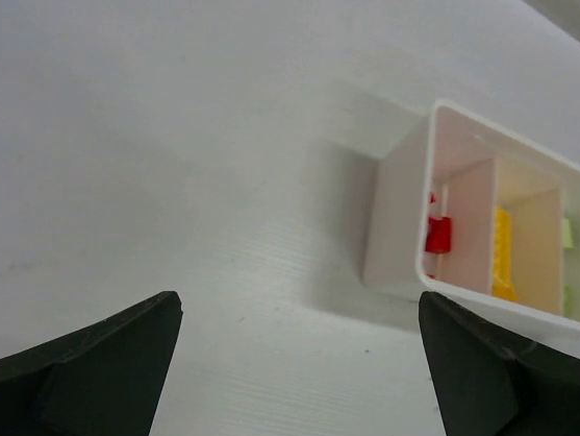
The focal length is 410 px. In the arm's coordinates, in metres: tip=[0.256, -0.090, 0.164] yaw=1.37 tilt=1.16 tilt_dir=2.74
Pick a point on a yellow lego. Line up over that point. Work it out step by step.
Yellow lego: pixel (502, 287)
Spot straight below the gripper: (222, 325)
Gap right in the picture ≈ 0.236 m
Gap up in the picture ≈ 0.034 m
Picture right, in the arm's axes = (cos(yaw), sin(yaw)) = (cos(1.37), sin(1.37)) = (0.199, 0.980)
Picture up, in the arm's axes = (-sin(yaw), cos(yaw)) = (-0.980, 0.199)
Move = gap right × picture right + gap up × picture up = 0.236 × (0.199, 0.980) + 0.034 × (-0.980, 0.199) = (0.014, 0.238) m
Goal = tip + move = (0.256, -0.090) + (0.014, 0.238) = (0.270, 0.148) m
Length of the move = √(0.014² + 0.238²) = 0.238 m
Lined up before moving (within 0.02 m)? 0.238 ≥ 0.02, so no
